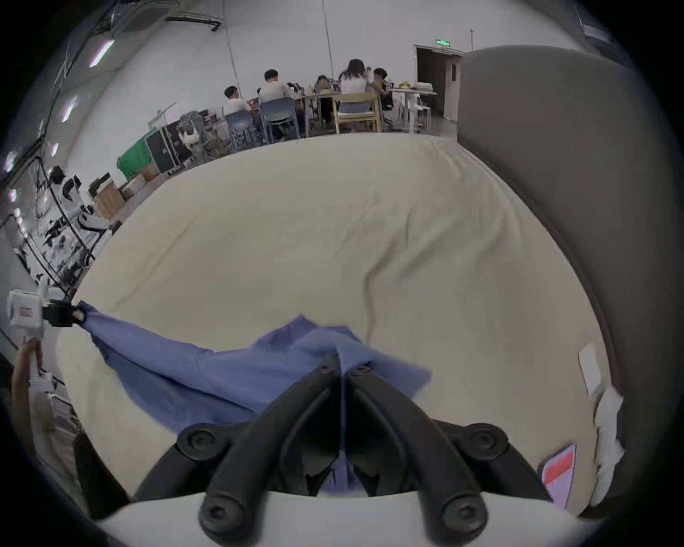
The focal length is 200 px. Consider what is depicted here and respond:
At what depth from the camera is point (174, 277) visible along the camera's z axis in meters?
0.351

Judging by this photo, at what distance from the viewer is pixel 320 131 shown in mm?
3164

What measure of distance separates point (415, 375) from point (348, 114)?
2.754 m

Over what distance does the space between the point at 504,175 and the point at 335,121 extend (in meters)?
2.344

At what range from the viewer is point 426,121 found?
3.366 metres

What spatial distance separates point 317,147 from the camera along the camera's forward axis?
0.778 meters

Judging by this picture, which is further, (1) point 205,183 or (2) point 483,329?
(1) point 205,183

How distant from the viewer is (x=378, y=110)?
199.2cm

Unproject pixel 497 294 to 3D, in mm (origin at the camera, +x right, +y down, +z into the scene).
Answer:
(242, 32, 256)

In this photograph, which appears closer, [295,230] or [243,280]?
[243,280]

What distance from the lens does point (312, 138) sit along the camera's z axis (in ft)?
3.019

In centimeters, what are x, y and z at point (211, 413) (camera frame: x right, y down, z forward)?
(-13.5, 14.5, 14.8)

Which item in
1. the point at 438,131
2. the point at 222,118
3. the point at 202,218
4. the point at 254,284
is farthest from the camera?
the point at 438,131

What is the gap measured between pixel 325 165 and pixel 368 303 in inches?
21.15

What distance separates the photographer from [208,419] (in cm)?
14.4

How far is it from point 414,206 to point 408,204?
0.56 inches

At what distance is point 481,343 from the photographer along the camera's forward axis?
0.215 meters

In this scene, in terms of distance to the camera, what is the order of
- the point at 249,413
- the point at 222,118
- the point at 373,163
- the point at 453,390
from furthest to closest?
the point at 222,118 → the point at 373,163 → the point at 453,390 → the point at 249,413

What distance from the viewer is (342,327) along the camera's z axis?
255mm

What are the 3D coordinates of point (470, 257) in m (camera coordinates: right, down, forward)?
(0.223, -0.029, 0.307)

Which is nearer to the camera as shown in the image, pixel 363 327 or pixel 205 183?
pixel 363 327

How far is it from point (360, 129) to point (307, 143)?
2388 mm

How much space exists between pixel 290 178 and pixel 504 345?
65.2 cm
